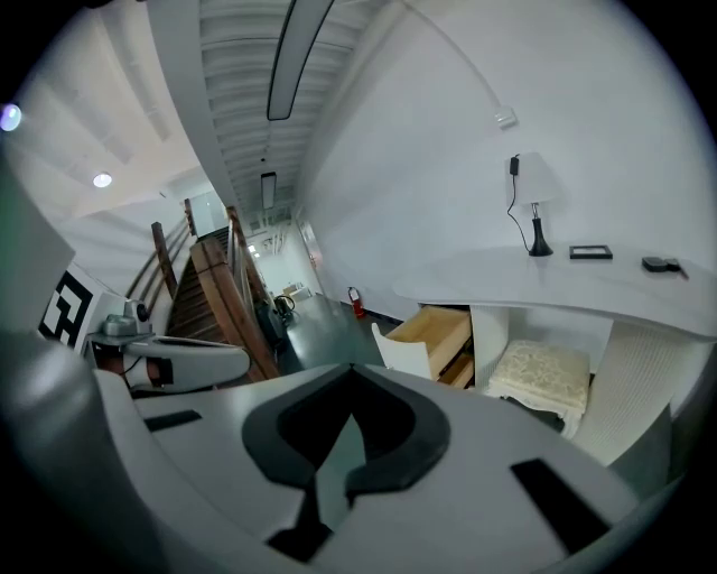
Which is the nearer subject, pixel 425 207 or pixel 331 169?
pixel 425 207

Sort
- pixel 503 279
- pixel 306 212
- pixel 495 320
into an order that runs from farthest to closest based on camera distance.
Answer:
pixel 306 212, pixel 495 320, pixel 503 279

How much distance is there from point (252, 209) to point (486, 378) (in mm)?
4614

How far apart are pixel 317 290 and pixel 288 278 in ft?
3.599

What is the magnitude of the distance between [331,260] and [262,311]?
140.1cm

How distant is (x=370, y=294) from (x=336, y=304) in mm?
1464

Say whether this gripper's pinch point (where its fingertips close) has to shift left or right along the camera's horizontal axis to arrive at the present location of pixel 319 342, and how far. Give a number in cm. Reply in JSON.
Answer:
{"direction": "left", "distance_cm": 46.8}

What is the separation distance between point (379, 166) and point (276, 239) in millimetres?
4412

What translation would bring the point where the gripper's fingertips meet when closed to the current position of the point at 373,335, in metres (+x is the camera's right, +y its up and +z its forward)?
(0.213, -0.554, 1.769)

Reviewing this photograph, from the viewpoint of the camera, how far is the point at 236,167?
185.4 cm

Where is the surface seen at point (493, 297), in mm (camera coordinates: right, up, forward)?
(353, -39, 363)

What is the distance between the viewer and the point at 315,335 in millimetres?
2401

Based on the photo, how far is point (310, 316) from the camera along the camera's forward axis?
10.827ft

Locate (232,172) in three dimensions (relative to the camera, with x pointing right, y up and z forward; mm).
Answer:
(-1789, 1607, 1887)

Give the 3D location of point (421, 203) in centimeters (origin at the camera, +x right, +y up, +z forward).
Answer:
(43.9, 52.3, 102.3)

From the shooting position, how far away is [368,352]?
5.319 ft

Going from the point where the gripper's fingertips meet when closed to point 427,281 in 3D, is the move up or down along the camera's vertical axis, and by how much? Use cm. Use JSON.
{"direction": "up", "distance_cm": 5.5}

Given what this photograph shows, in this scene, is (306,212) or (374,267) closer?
(374,267)

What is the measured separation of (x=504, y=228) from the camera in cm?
65.1

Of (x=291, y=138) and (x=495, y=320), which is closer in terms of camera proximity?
(x=495, y=320)

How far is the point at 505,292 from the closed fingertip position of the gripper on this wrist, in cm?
47.6

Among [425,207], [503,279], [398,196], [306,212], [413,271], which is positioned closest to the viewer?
[503,279]

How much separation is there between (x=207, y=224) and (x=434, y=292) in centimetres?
526.7

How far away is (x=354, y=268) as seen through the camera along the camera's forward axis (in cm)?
227.7

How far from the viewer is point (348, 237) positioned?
6.769 feet

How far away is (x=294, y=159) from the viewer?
7.479 ft

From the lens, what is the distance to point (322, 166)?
190.6 centimetres
